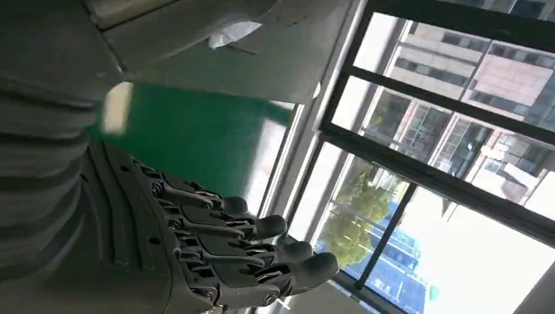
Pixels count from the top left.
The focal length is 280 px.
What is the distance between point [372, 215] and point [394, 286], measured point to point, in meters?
0.65 m.
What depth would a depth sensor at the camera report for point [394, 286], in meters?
2.50 m.
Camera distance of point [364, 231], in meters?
2.61 m.
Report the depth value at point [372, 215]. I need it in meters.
2.58 m.
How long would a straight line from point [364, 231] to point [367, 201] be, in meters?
0.28 m.
